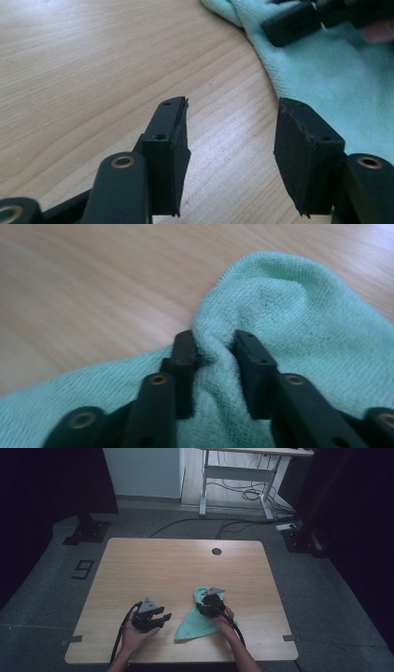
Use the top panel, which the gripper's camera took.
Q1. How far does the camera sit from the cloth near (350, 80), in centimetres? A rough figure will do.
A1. roughly 20 centimetres

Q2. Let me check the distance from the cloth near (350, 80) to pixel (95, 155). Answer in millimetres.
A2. roughly 186 millimetres

